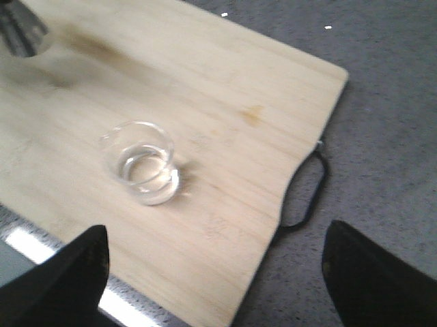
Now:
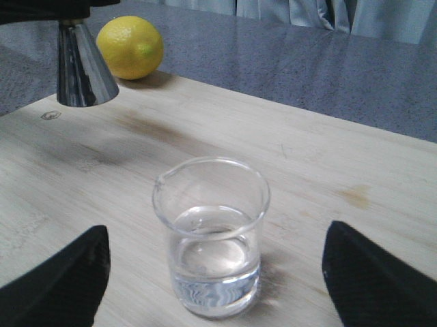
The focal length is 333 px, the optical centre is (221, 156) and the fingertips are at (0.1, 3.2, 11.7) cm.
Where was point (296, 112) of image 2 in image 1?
[220, 24]
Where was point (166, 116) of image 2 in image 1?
[102, 30]
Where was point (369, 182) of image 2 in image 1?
[264, 103]
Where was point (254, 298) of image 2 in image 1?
[175, 192]
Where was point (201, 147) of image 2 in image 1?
[136, 68]
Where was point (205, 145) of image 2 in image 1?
[140, 66]
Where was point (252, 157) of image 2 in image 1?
[179, 79]
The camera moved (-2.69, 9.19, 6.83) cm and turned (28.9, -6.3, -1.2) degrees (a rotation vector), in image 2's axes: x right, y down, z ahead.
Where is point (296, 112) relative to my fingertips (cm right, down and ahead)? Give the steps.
Match in image 1: (220, 24)
Lens distortion: small
Corrected for the turn = (220, 24) rotated by (-28.9, 6.3, 1.2) degrees = (257, 199)
Disparity in y = 199 - 112 = 87 px
Pixels from centre = 199 - 156 = 43 px
Depth = (focal length * move down - pixels from centre * move ahead) / disparity = (333 * 9.19 - 43 * 6.83) / 87 = (3060.27 - 293.69) / 87 = 2766.58 / 87 = 31.8 cm
Right of the camera = (x - centre x) * depth / focal length = (296 - 221) * 31.8 / 333 = 7.2 cm
Down from the camera = (y - centre y) * depth / focal length = (112 - 156) * 31.8 / 333 = -4.2 cm
From the fingertips = (right, down, depth) - fingertips = (7.2, -4.2, 31.8) - (0.1, 3.2, 11.7) = (7.1, -7.4, 20.1) cm
Between the fingers? no
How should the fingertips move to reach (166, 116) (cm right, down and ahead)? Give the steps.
Match in image 1: (102, 30)
Lens distortion: small
Corrected for the turn = (102, 30) rotated by (-28.9, 6.3, 1.2) degrees = (149, 203)
Disparity in y = 203 - 116 = 87 px
Pixels from centre = 203 - 156 = 47 px
Depth = (focal length * move down - pixels from centre * move ahead) / disparity = (333 * 9.19 - 47 * 6.83) / 87 = (3060.27 - 321.01) / 87 = 2739.26 / 87 = 31.5 cm
Right of the camera = (x - centre x) * depth / focal length = (166 - 221) * 31.5 / 333 = -5.2 cm
Down from the camera = (y - centre y) * depth / focal length = (116 - 156) * 31.5 / 333 = -3.8 cm
From the fingertips = (right, down, depth) - fingertips = (-5.2, -3.8, 31.5) - (0.1, 3.2, 11.7) = (-5.3, -7.0, 19.8) cm
Between the fingers? no
